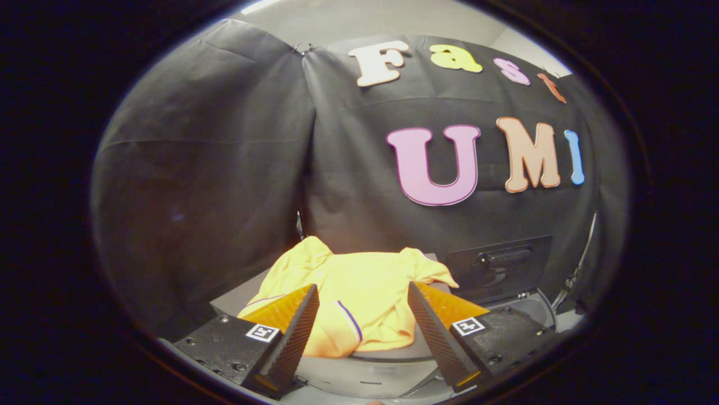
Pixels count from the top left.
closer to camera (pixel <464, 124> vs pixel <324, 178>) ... Pixel <464, 124>
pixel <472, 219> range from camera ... 563 mm
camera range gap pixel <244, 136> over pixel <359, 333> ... 222 mm
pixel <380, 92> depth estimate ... 543 mm
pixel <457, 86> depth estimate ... 455 mm
